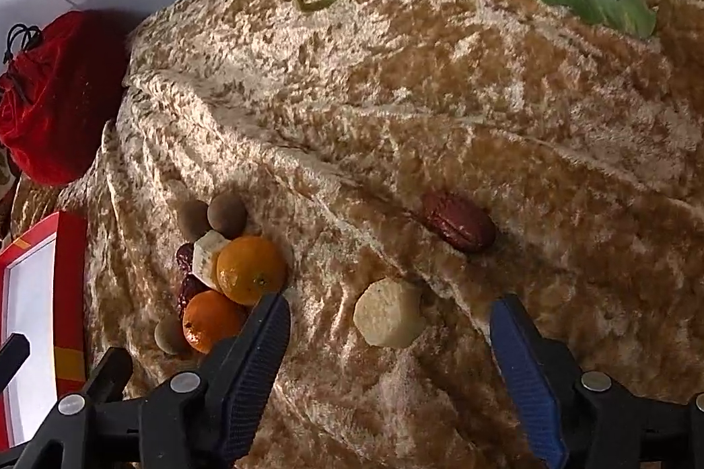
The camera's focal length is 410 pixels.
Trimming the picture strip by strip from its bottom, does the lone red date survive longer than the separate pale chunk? yes
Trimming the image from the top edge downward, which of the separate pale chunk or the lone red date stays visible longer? the separate pale chunk
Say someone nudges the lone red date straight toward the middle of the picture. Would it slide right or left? left
